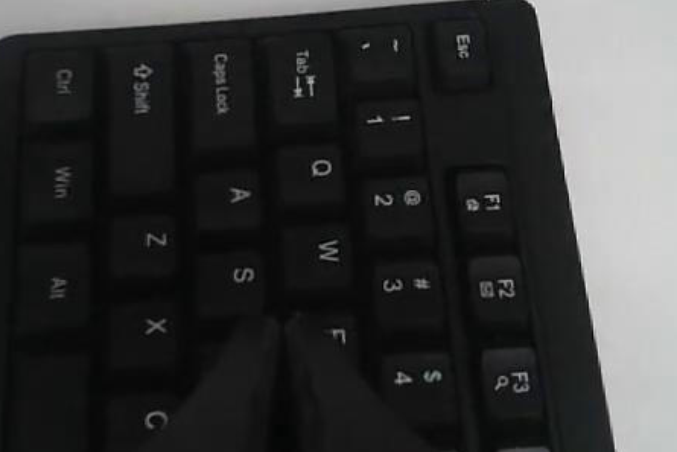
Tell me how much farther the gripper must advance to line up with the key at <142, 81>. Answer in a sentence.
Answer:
Projected onto the approach axis, the distance from the fingertips to the key at <142, 81> comes to 7.4 cm.
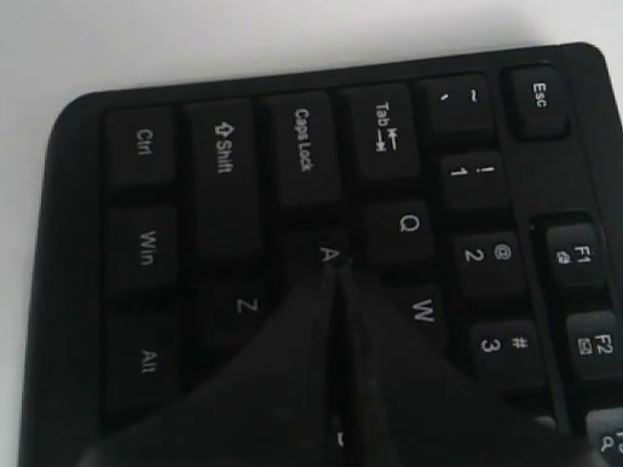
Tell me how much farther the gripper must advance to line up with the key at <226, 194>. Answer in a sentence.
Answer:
Projected onto the approach axis, the distance from the fingertips to the key at <226, 194> comes to 2.5 cm.
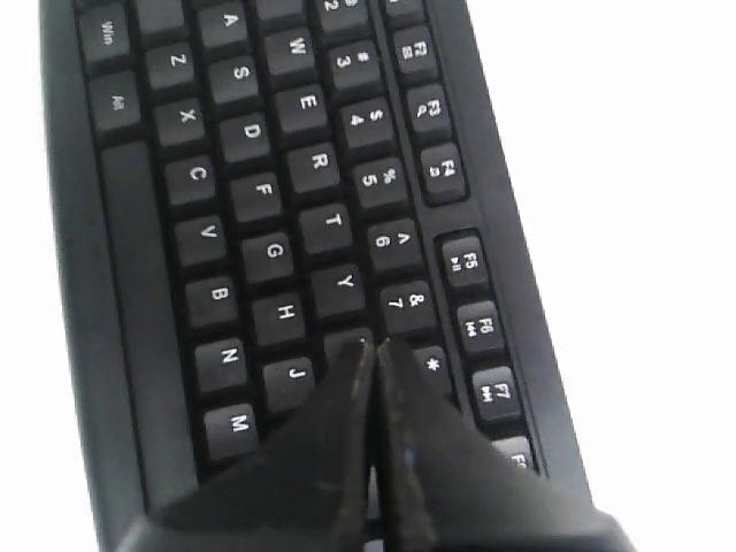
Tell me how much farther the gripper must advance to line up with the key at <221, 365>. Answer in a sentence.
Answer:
Projected onto the approach axis, the distance from the fingertips to the key at <221, 365> comes to 4.3 cm.
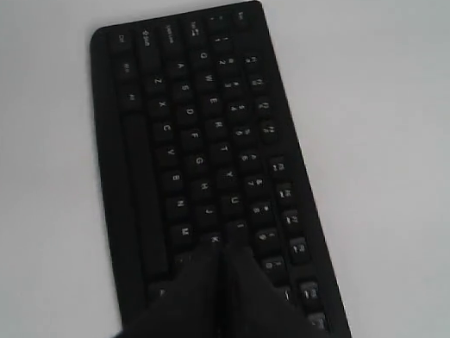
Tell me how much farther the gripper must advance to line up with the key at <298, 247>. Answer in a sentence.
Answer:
Projected onto the approach axis, the distance from the fingertips to the key at <298, 247> comes to 14.6 cm.
